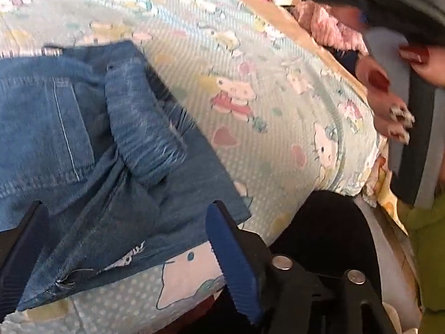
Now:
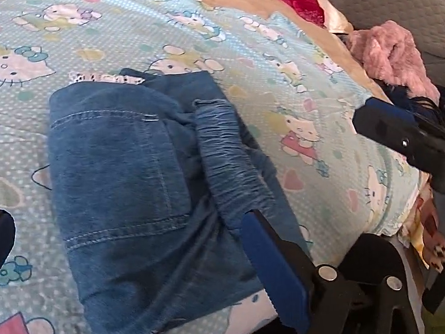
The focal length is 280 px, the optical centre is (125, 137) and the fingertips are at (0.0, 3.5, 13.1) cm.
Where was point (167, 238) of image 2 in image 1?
[72, 189]
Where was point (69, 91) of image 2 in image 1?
out of view
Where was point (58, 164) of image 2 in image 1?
out of view
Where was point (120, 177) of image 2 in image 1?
[27, 135]
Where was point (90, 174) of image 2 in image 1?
[1, 136]
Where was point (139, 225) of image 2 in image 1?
[42, 177]
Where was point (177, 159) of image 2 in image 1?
[82, 115]
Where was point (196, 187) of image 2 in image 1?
[105, 142]
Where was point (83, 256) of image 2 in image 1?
out of view
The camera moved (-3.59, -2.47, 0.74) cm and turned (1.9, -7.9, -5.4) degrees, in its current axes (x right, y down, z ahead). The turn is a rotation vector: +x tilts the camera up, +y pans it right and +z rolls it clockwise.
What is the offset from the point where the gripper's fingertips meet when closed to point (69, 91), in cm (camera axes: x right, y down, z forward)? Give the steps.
Same point in image 1: out of view, so can't triangulate
Depth ≈ 22.8 cm
Right of the camera ≈ -4.7 cm
Down from the camera ≈ -3.8 cm
From the fingertips = (right, down, depth) − fingertips = (-4.7, -3.8, 22.8) − (0.0, 3.5, 13.1) = (-4.7, -7.3, 9.7) cm
Between the fingers? no
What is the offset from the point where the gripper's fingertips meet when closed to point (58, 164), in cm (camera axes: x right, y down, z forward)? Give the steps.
Same point in image 1: out of view, so can't triangulate
Depth ≈ 18.7 cm
Right of the camera = (x − centre x) × depth ÷ focal length = (58 − 125) × 18.7 ÷ 280 = -4.5 cm
Down from the camera = (y − centre y) × depth ÷ focal length = (164 − 137) × 18.7 ÷ 280 = 1.8 cm
From the fingertips = (right, down, depth) − fingertips = (-4.5, 1.8, 18.7) − (0.0, 3.5, 13.1) = (-4.5, -1.7, 5.6) cm
Between the fingers? no
